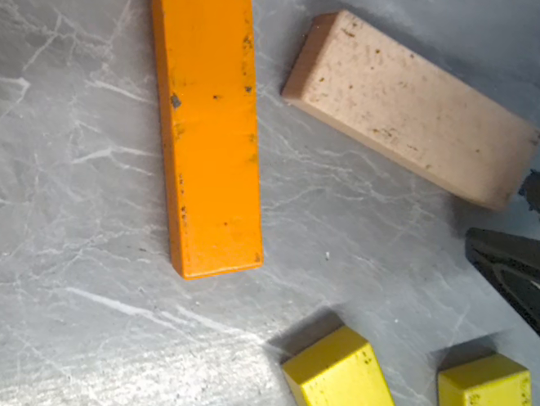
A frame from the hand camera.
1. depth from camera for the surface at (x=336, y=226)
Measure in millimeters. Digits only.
220
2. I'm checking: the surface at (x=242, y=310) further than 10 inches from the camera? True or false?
False.
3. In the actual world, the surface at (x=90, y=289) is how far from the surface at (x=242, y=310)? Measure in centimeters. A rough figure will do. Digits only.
6
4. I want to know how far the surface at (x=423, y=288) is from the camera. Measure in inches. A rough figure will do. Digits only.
10
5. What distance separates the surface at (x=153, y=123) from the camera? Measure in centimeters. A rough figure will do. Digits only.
18
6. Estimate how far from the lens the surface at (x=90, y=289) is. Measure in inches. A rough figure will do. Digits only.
7
